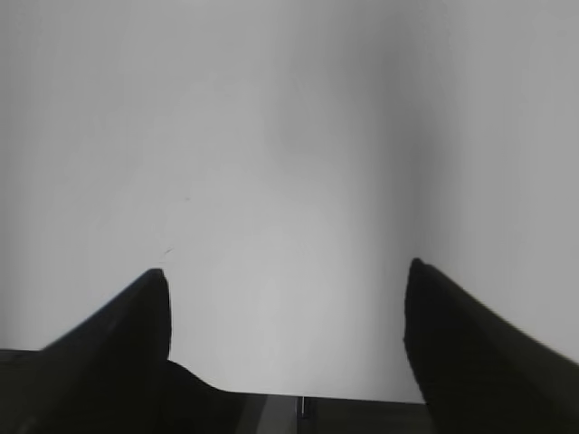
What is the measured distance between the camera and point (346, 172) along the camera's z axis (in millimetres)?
363

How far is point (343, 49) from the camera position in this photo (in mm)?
359

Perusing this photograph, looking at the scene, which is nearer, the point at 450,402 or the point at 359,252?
the point at 450,402

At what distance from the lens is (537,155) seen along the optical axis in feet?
1.155

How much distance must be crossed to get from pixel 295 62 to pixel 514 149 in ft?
0.614

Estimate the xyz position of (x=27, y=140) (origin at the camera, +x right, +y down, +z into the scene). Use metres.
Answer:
(-0.224, -0.051, 0.379)

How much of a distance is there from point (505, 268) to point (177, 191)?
0.274 meters

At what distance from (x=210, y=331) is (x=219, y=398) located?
0.058 metres

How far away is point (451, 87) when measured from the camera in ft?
1.163

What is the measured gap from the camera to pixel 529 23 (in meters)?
0.349

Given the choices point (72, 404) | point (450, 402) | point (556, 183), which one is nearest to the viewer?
point (72, 404)

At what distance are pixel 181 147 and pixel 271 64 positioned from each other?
10.1cm

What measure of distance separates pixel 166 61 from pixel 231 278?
0.616ft

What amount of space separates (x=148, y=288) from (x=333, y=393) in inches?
12.10

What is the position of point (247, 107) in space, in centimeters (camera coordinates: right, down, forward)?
(-3.6, -7.7, 36.6)

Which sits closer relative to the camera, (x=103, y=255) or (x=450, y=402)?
(x=450, y=402)

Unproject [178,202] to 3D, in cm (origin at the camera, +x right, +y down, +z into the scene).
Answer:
(-9.5, 0.1, 37.3)

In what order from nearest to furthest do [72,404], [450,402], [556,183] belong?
1. [72,404]
2. [450,402]
3. [556,183]

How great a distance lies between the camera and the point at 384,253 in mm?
363

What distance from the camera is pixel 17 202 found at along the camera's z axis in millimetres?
382

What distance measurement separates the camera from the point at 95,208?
1.240 feet

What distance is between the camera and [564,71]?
0.348m

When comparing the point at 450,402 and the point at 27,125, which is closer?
the point at 450,402
